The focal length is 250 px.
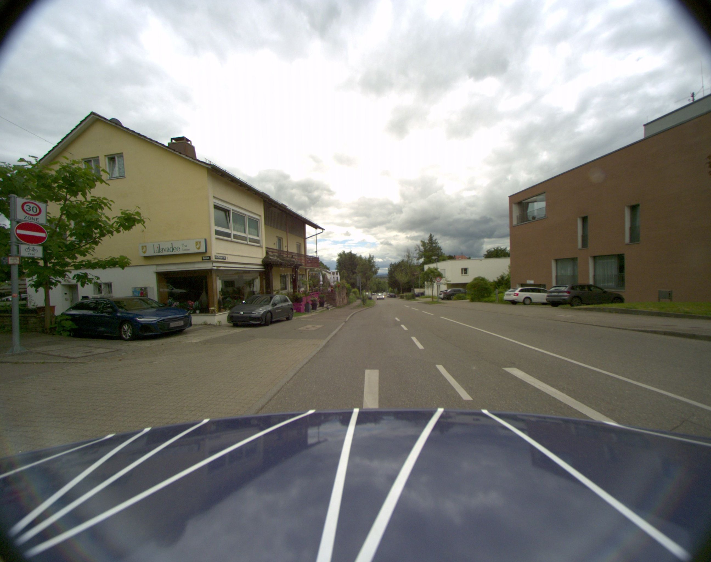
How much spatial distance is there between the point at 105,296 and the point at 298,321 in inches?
371

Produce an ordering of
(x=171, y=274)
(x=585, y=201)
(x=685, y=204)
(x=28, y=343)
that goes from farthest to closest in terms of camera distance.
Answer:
(x=585, y=201) > (x=685, y=204) > (x=171, y=274) > (x=28, y=343)

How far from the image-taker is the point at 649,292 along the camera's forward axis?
634 inches

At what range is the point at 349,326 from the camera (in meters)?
12.1

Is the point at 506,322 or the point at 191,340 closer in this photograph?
the point at 191,340

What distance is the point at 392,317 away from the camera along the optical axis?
14949 millimetres

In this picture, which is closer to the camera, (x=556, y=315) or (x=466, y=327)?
(x=466, y=327)

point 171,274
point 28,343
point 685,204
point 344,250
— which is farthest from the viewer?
point 344,250

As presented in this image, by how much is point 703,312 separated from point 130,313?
21094 mm

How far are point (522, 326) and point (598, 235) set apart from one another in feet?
49.8

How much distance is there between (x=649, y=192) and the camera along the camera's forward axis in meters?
15.8

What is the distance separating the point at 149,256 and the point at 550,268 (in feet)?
97.0

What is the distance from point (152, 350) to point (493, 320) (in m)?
13.8

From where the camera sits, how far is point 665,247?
50.1 feet

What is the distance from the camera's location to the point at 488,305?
22021 mm

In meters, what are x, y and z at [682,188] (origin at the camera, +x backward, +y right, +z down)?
(-14.41, 18.79, -5.51)

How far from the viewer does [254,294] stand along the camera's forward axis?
1665 cm

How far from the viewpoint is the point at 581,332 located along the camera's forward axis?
8932 millimetres

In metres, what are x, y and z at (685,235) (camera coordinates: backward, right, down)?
(-14.37, 18.93, -2.79)

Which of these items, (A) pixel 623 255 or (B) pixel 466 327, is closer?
(B) pixel 466 327

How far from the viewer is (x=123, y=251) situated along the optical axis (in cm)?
1199

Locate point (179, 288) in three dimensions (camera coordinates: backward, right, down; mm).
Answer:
(-15090, -10714, 284)

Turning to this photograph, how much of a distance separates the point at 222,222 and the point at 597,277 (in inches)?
1092
